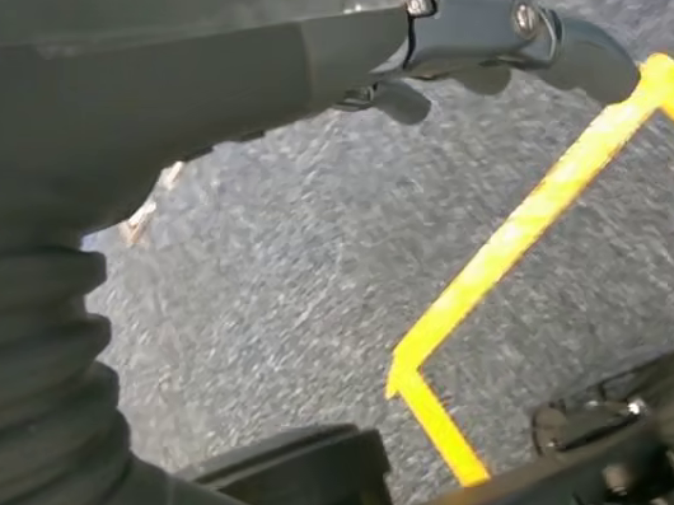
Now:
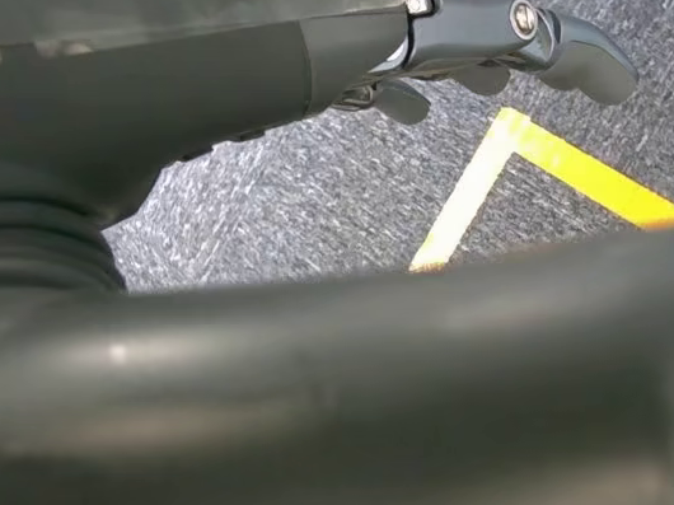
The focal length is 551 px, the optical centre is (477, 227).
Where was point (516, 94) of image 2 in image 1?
out of view
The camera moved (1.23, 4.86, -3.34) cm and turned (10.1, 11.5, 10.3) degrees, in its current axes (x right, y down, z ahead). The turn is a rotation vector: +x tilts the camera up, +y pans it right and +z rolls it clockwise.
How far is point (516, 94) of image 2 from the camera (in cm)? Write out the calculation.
Match in image 1: out of view, so can't triangulate
Depth by eye ≈ 69.9 cm
